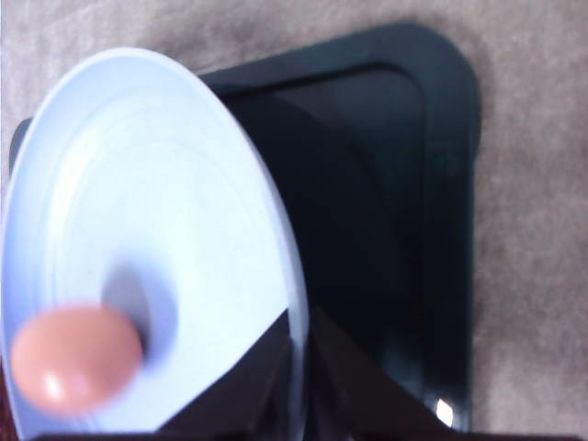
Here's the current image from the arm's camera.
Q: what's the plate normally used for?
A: it's normally used for holding or serving food.
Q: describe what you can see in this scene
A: a pale bluish-white plate is tilted above a black tray, with a smooth, rounded orange-brown object that looks like an egg on it. the tray sits on a mottled greyish-brown surface, and dark gripper parts show at the bottom edge.
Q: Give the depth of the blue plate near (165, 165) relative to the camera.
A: 16.3 cm
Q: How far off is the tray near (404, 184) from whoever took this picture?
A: 11.5 cm
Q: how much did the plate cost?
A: can't tell from the photo
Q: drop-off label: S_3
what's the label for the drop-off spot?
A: S_3
